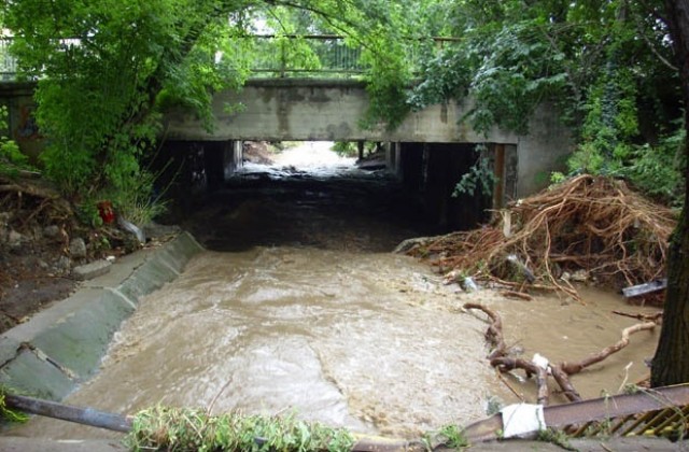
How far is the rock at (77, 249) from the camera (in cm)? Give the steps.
Edge pixels: (78, 237), (78, 258)
True size ~ 27.8 cm
Apparent size = 258 - 237 = 21 px
Focal length ~ 540 px
Depth = focal length * true size / apparent size = 540 * 27.8 / 21 = 714.9 cm
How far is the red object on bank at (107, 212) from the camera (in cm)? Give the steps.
Edge pixels: (103, 200), (110, 224)
True size ~ 35.9 cm
Apparent size = sqrt((110 - 103)**2 + (224 - 200)**2) = 25 px
Depth = focal length * true size / apparent size = 540 * 35.9 / 25 = 775.4 cm
